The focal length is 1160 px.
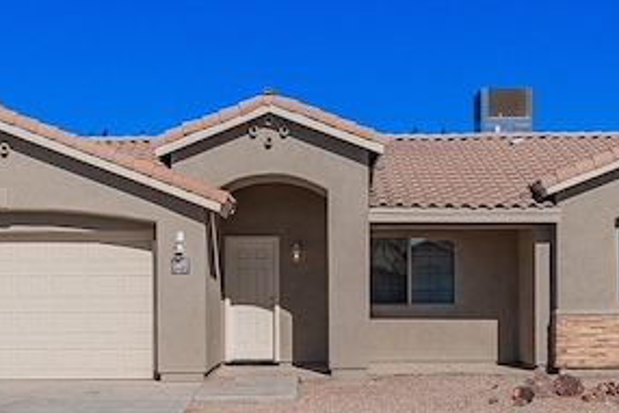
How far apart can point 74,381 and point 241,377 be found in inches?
99.8

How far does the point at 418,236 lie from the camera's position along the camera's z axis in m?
19.8

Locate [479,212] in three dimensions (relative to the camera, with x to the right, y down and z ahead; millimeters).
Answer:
(2739, 103, 18696)

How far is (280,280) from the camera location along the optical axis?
1963 centimetres

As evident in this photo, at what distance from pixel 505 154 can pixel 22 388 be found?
1037cm

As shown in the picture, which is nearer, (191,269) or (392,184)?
(191,269)

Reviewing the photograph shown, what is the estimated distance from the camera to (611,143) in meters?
22.5

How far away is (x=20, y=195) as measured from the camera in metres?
17.0

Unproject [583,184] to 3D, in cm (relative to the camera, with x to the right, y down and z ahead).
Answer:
(447, -36, 1895)

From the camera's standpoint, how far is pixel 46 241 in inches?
680

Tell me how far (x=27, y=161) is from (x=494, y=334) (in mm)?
8399

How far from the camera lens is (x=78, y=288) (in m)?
17.3

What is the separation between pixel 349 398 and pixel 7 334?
17.4 feet

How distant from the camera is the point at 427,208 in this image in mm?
18633

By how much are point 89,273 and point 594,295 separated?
8.12 metres

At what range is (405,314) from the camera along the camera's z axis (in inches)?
780

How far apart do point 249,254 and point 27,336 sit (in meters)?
4.19

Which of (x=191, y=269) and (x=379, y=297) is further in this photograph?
(x=379, y=297)

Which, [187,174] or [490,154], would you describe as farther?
[490,154]

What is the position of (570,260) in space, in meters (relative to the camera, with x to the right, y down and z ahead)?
(4.25, 0.88, 18.96)

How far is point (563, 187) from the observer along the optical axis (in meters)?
18.8
